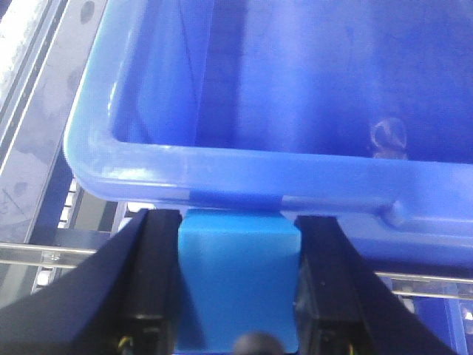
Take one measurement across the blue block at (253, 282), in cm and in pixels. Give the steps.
Actual size ≈ 3.2 cm
Edges: (180, 281), (296, 283)
Size in the image = √((296 - 180)² + (283 - 281)²) = 116 px
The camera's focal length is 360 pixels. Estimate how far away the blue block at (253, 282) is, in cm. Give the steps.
Distance = focal length · actual size / size in the image = 360 · 3.2 / 116 = 9.9 cm
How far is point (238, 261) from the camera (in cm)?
9.9
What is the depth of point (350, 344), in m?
0.075
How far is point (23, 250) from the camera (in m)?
0.275
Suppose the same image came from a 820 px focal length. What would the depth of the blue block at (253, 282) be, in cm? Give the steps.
Distance = focal length · actual size / size in the image = 820 · 3.2 / 116 = 22.6 cm
